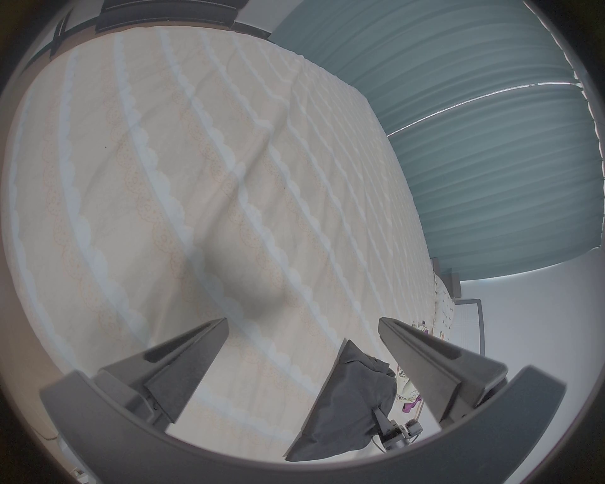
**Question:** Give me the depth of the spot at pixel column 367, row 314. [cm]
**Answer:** 29.2 cm

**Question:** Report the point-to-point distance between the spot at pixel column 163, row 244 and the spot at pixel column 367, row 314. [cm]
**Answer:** 33.4 cm

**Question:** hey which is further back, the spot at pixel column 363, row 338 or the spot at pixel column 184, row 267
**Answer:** the spot at pixel column 363, row 338

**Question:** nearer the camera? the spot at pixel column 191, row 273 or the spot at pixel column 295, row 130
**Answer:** the spot at pixel column 191, row 273

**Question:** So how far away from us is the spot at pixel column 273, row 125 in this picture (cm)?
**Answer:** 20.4 cm

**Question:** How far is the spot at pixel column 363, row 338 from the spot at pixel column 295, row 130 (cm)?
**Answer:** 39.0 cm

